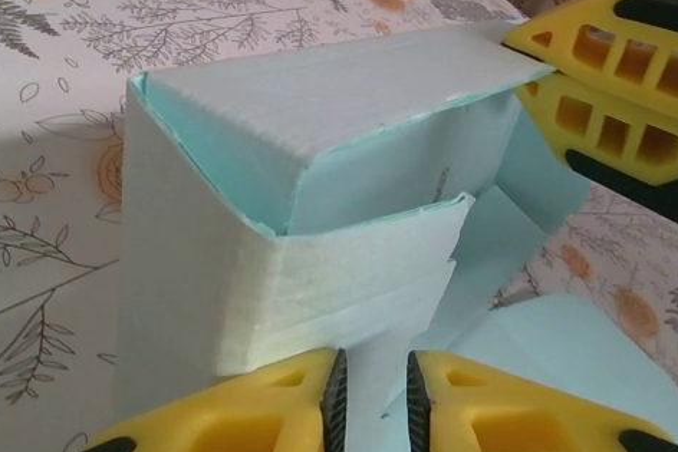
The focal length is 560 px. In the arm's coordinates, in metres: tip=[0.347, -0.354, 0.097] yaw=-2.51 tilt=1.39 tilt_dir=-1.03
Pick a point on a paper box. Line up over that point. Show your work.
Paper box: pixel (308, 244)
Going straight down, the gripper lands: below the image
Offset right in the image ≈ -0.022 m
Offset up in the image ≈ -0.001 m
Image right, in the arm's axes = (cos(yaw), sin(yaw)) = (cos(-2.51), sin(-2.51)) = (-0.807, -0.590)
Image up, in the arm's axes = (-sin(yaw), cos(yaw)) = (0.590, -0.807)
Move = offset right × image right + offset up × image up = -0.022 × (-0.807, -0.590) + (-0.001) × (0.590, -0.807) = (0.017, 0.014) m
New position = tip + move = (0.347, -0.354) + (0.017, 0.014) = (0.364, -0.340) m
Distance to move = √(0.017² + 0.014²) = 0.022 m
Lined up before the move (within 0.02 m)? 0.022 ≥ 0.02, so no
